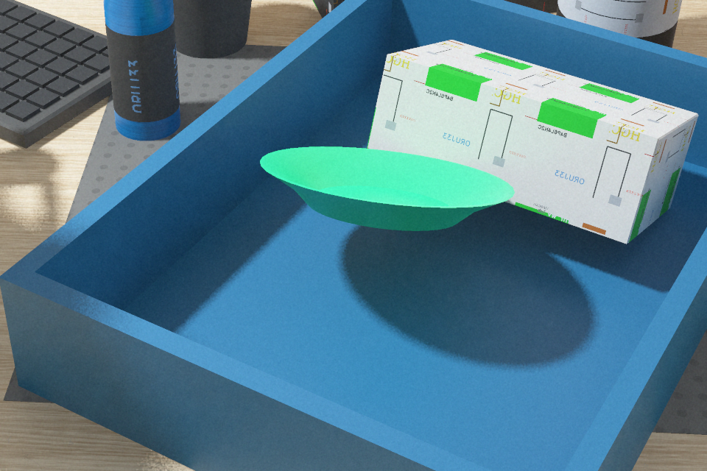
Need the farther of the point at (217, 97) and the box located at (537, 134) from the camera.
The point at (217, 97)

Which of the two, the plate located at (386, 185) or the point at (112, 416), is further from the camera?
The plate located at (386, 185)

How much distance separates the camera from the point at (431, 355), in centimeters? Roughly is fine. Write numbers in words.
Seventy centimetres

What's the depth to the point at (175, 161), in centimeters? Roughly is fine. Write numbers in words.
Seventy-two centimetres

Report the depth value at the point at (337, 140). In centimeters, please. Roughly is fine. Write numbers in words.
Eighty-six centimetres

